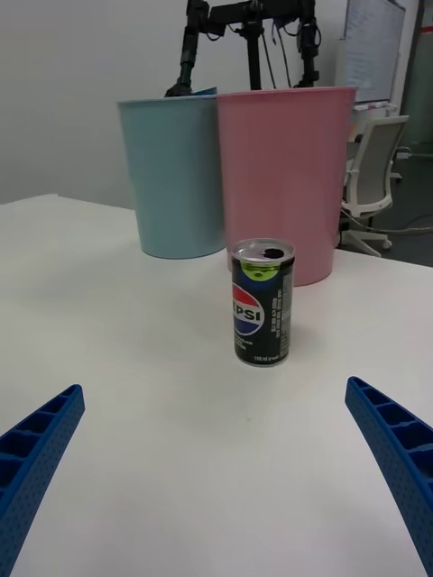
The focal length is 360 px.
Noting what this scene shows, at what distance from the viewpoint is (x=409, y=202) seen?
375.4 centimetres

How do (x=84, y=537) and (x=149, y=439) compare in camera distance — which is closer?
(x=84, y=537)

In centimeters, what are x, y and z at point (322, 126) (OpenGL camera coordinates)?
(11.2, 16.9, -36.0)

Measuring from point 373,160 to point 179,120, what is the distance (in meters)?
2.117

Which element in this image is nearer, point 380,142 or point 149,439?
point 149,439

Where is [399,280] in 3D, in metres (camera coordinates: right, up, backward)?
(0.238, 0.013, -0.450)

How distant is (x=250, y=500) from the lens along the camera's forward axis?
21.1 cm

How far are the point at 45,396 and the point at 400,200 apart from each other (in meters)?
4.297

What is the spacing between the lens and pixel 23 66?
1329 mm

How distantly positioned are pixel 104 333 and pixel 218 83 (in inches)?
89.18

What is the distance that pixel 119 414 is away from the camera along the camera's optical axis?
0.277 m

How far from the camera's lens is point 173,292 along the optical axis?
45.2 cm

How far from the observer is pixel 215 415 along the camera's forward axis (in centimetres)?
27.2

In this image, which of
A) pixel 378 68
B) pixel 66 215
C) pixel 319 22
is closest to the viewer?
pixel 66 215

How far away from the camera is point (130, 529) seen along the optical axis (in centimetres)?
20.0

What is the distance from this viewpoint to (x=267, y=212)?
1.332 ft

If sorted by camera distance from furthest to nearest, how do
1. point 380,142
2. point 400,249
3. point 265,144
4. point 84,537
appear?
point 400,249 > point 380,142 > point 265,144 > point 84,537

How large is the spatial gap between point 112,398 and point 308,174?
298mm

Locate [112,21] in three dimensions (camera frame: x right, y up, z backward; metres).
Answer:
(-0.449, 1.206, -1.559)

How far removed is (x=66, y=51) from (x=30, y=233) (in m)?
1.164

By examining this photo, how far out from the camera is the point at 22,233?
2.309 ft

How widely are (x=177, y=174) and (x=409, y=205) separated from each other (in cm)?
387.2

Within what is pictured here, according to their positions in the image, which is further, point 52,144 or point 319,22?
point 319,22
